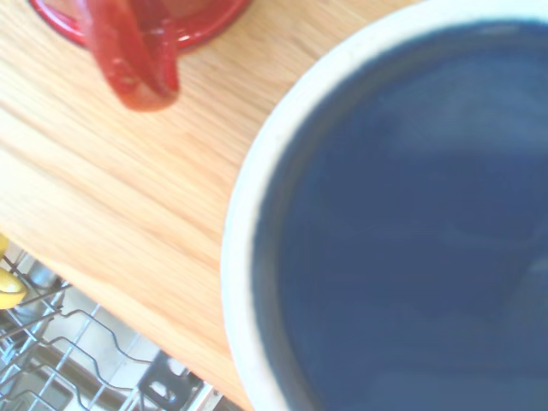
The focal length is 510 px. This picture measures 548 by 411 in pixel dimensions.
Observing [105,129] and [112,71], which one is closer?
[112,71]

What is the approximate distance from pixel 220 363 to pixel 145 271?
0.042m

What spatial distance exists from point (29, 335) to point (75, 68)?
14.86 inches

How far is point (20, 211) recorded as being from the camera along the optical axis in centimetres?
17.6

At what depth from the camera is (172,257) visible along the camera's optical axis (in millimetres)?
175

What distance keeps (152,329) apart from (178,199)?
0.046 m

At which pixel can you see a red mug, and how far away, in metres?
(136,51), 0.122 metres

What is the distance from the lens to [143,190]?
0.172 m

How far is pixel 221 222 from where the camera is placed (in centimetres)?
17.2

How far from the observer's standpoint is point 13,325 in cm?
48.4

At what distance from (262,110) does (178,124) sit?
2.8 centimetres

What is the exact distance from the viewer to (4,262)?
492 mm

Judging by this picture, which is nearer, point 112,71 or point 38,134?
point 112,71

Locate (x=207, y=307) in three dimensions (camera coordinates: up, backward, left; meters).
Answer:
(-0.034, -0.177, 0.025)

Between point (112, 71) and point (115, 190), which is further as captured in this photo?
point (115, 190)

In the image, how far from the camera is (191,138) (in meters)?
0.169

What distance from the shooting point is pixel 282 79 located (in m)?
0.165

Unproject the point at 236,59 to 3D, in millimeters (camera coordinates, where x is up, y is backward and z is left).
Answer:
(48, -165, 14)
